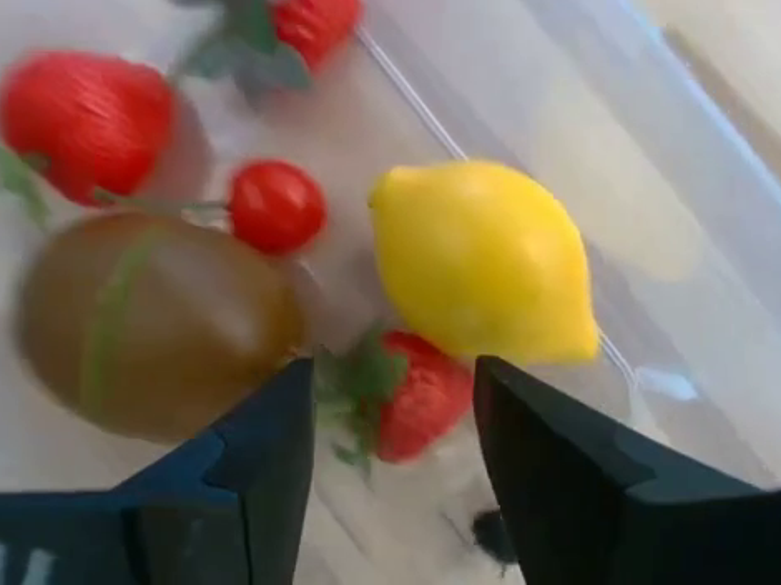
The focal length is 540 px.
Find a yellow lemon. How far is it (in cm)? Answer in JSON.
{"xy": [484, 260], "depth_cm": 11.0}
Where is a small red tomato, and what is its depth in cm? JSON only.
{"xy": [278, 206], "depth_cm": 13.1}
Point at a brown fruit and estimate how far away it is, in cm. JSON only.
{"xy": [155, 324], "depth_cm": 11.1}
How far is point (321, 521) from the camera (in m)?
0.161
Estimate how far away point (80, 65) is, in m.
0.124
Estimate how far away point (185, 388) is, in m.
0.114
